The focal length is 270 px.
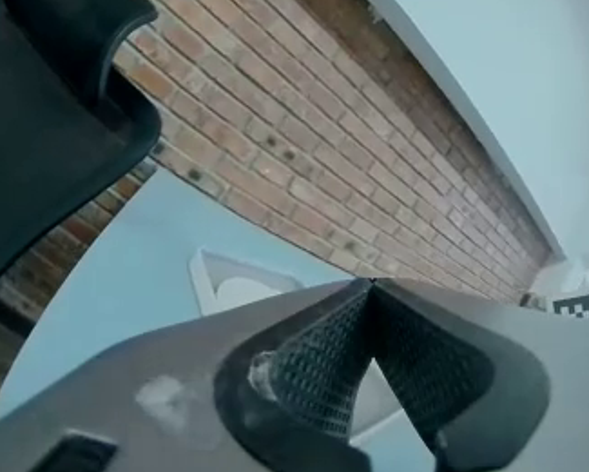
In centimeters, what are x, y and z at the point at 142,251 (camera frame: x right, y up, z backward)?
(-20.6, -2.9, -37.8)

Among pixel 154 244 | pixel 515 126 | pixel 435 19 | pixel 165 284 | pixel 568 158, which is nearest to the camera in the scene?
pixel 165 284

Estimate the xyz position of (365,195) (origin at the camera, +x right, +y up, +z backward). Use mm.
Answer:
(217, 121, -831)

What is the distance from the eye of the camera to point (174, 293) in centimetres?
36.0

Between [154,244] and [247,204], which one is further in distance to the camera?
[247,204]

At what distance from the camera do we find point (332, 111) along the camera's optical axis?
68.9 centimetres

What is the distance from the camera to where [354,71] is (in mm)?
647

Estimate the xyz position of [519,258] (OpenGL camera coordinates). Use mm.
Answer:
(1267, -220, -1299)

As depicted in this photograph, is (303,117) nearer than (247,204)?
Yes

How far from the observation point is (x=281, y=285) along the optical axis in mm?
538

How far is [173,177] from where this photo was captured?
2.139 feet

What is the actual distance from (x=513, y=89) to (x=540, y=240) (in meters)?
1.18

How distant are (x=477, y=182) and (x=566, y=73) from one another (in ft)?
2.28

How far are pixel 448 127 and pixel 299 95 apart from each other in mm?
555

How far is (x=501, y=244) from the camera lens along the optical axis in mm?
1170

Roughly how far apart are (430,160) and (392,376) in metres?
0.90

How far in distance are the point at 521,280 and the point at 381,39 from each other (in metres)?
1.68

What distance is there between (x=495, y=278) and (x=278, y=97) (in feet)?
4.70

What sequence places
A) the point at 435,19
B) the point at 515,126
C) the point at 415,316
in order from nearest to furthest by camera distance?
the point at 415,316, the point at 435,19, the point at 515,126

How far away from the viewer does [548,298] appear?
22.1 cm

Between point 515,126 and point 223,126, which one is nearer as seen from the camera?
point 223,126

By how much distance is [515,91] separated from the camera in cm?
65.2

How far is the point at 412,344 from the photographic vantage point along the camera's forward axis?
0.09m
